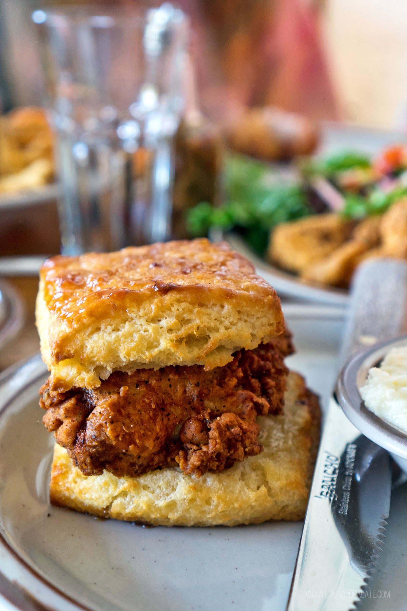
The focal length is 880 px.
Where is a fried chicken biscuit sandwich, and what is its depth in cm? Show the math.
Position in the image: (173, 388)
Edge pixels: (77, 256), (265, 518)
Span in pixels = √((265 − 77)² + (518 − 256)²) = 322 px
Real span ≈ 10.4 cm
Distance = focal length × real span / span in pixels = 880 × 10.4 / 322 = 28.4 cm
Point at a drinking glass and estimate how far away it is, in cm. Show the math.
Position in the image: (113, 120)
Edge pixels: (113, 10), (115, 248)
Span in pixels = √((115 − 113)² + (248 − 10)²) = 238 px
Real span ≈ 15.1 cm
Distance = focal length × real span / span in pixels = 880 × 15.1 / 238 = 55.8 cm
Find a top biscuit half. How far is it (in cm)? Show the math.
Position in the image: (151, 310)
Edge pixels: (37, 323), (275, 296)
Span in pixels = √((275 − 37)² + (323 − 296)²) = 240 px
Real span ≈ 7.6 cm
Distance = focal length × real span / span in pixels = 880 × 7.6 / 240 = 27.9 cm
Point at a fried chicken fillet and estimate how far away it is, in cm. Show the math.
Position in the image: (170, 414)
Edge pixels: (57, 438), (284, 390)
Span in pixels = √((284 − 57)² + (438 − 390)²) = 232 px
Real span ≈ 7.5 cm
Distance = focal length × real span / span in pixels = 880 × 7.5 / 232 = 28.4 cm
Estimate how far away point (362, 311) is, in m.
0.397
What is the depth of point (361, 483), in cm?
29.0
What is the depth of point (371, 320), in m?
0.389
